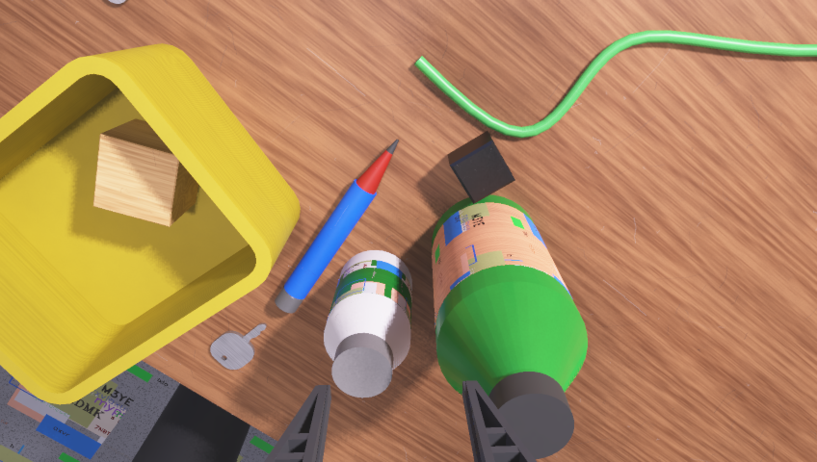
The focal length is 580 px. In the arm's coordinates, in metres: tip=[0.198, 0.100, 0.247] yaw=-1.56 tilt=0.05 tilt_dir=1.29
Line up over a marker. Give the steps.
Marker: pixel (333, 234)
Spot straight below the gripper: (409, 161)
Offset right in the picture ~ -0.045 m
Offset up in the picture ~ -0.040 m
Picture right, in the arm's axes = (cos(yaw), sin(yaw)) = (cos(-1.56), sin(-1.56)) = (0.011, -1.000)
Picture up, in the arm's axes = (-sin(yaw), cos(yaw)) = (1.000, 0.011)
Move = offset right * picture right + offset up * picture up = -0.045 * (0.011, -1.000) + (-0.040) * (1.000, 0.011) = (-0.040, 0.045) m
Target = tip + move = (0.198, 0.100) + (-0.040, 0.045) = (0.158, 0.145) m
Distance to move = sqrt((-0.040)**2 + 0.045**2) = 0.060 m
Already lined up (within 0.02 m)? 0.060 >= 0.02, so no
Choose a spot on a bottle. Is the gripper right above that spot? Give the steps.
Bottle: pixel (507, 319)
Spot straight below the gripper: (409, 161)
Offset right in the picture ~ 0.042 m
Offset up in the picture ~ -0.029 m
Picture right, in the arm's axes = (cos(yaw), sin(yaw)) = (cos(-1.56), sin(-1.56)) = (0.011, -1.000)
Picture up, in the arm's axes = (-sin(yaw), cos(yaw)) = (1.000, 0.011)
Move = offset right * picture right + offset up * picture up = 0.042 * (0.011, -1.000) + (-0.029) * (1.000, 0.011) = (-0.029, -0.042) m
Target = tip + move = (0.198, 0.100) + (-0.029, -0.042) = (0.169, 0.058) m
Distance to move = sqrt((-0.029)**2 + (-0.042)**2) = 0.051 m
Lined up (within 0.02 m)? 0.051 >= 0.02, so no
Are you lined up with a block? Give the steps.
Block: pixel (480, 167)
Spot straight below the gripper: (409, 161)
Offset right in the picture ~ 0.039 m
Offset up in the picture ~ 0.004 m
Picture right, in the arm's axes = (cos(yaw), sin(yaw)) = (cos(-1.56), sin(-1.56)) = (0.011, -1.000)
Picture up, in the arm's axes = (-sin(yaw), cos(yaw)) = (1.000, 0.011)
Move = offset right * picture right + offset up * picture up = 0.039 * (0.011, -1.000) + 0.004 * (1.000, 0.011) = (0.004, -0.039) m
Target = tip + move = (0.198, 0.100) + (0.004, -0.039) = (0.202, 0.061) m
Distance to move = sqrt(0.004**2 + (-0.039)**2) = 0.039 m
Lined up (within 0.02 m)? 0.039 >= 0.02, so no
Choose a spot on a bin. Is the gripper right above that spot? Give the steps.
Bin: pixel (113, 265)
Spot straight below the gripper: (409, 161)
Offset right in the picture ~ -0.191 m
Offset up in the picture ~ -0.066 m
Picture right, in the arm's axes = (cos(yaw), sin(yaw)) = (cos(-1.56), sin(-1.56)) = (0.011, -1.000)
Picture up, in the arm's axes = (-sin(yaw), cos(yaw)) = (1.000, 0.011)
Move = offset right * picture right + offset up * picture up = -0.191 * (0.011, -1.000) + (-0.066) * (1.000, 0.011) = (-0.068, 0.190) m
Target = tip + move = (0.198, 0.100) + (-0.068, 0.190) = (0.130, 0.290) m
Distance to move = sqrt((-0.068)**2 + 0.190**2) = 0.202 m
Lined up (within 0.02 m)? 0.202 >= 0.02, so no
